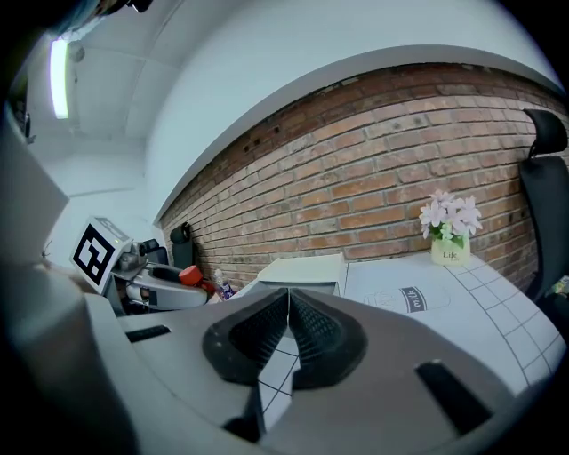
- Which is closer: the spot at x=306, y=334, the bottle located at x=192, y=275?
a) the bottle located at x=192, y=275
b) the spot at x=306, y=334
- b
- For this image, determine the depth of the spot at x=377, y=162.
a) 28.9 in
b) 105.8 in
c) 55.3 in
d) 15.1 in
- d
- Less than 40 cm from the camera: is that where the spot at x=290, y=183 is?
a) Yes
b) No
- b
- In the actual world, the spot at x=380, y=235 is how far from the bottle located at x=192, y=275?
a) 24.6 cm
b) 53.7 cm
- b
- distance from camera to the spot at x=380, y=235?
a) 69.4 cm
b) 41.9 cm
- b
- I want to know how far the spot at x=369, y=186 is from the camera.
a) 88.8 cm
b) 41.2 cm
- b
